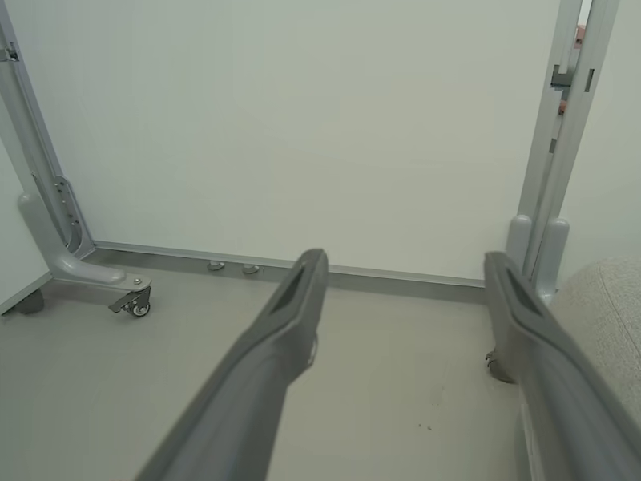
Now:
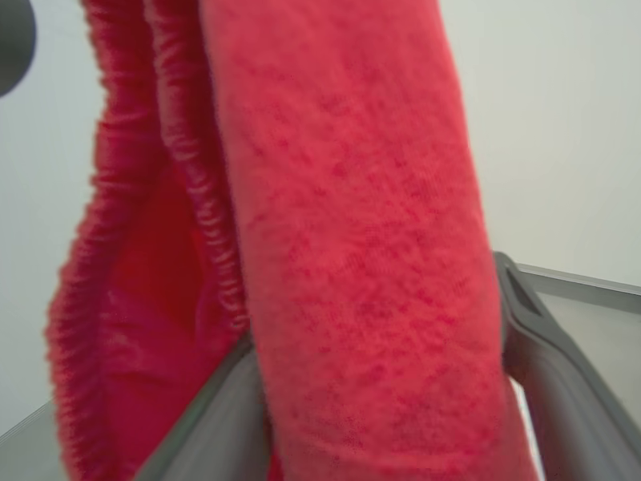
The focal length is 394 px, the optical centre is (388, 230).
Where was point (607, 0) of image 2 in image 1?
[397, 2]
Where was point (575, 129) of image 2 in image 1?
[383, 130]
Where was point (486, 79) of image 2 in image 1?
[291, 77]
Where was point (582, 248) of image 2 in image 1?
[403, 245]
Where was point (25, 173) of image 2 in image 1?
out of view
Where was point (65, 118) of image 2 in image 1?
out of view
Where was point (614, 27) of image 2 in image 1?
[406, 30]
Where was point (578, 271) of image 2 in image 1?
[402, 267]
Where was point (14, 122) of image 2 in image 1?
out of view
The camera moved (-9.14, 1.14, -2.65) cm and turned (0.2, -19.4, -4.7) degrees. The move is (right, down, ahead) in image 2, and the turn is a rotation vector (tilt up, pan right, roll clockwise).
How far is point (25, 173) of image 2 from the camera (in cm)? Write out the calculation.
Same point in image 1: out of view, so can't triangulate
Estimated depth ≈ 53.3 cm
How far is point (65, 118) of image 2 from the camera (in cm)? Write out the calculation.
Same point in image 1: out of view, so can't triangulate
Estimated depth ≈ 56.1 cm
